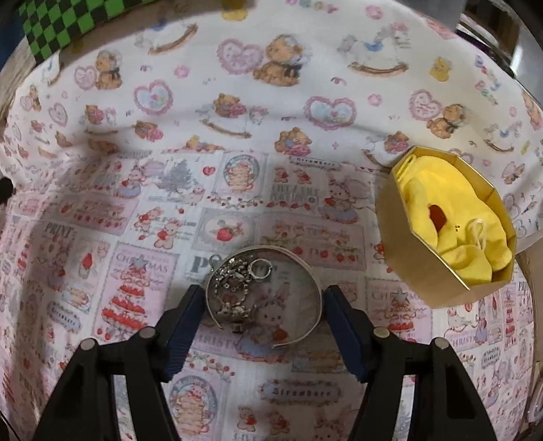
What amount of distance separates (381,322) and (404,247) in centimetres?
4.7

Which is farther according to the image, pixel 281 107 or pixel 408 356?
pixel 281 107

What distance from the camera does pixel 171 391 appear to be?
0.286 ft

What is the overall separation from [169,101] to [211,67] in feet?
0.146

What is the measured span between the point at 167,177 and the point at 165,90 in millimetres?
73

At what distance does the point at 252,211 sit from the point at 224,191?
0.028 metres

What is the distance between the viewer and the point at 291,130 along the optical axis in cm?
16.0

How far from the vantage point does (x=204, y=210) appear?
153mm

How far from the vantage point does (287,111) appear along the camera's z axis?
14.4 centimetres

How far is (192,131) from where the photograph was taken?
6.68 inches

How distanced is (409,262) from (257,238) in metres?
0.098

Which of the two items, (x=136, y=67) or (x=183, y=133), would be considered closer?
(x=136, y=67)

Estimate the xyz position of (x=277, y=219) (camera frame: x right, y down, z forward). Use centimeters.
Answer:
(0.4, -0.1, 14.9)

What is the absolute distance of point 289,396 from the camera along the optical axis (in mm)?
90

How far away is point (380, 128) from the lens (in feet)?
0.467

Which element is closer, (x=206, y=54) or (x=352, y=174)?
(x=206, y=54)

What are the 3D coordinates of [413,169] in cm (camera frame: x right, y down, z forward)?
(10.2, -3.8, 13.3)

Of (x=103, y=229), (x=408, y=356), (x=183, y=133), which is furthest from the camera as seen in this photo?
(x=183, y=133)

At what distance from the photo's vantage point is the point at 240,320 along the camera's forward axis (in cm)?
11.4

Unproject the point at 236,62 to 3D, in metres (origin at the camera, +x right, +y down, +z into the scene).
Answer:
(-0.021, -0.100, 0.112)

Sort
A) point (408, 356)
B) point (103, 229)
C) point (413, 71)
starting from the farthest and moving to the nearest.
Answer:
1. point (103, 229)
2. point (413, 71)
3. point (408, 356)

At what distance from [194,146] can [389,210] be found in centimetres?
16.9

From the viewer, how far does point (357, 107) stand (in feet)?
0.432
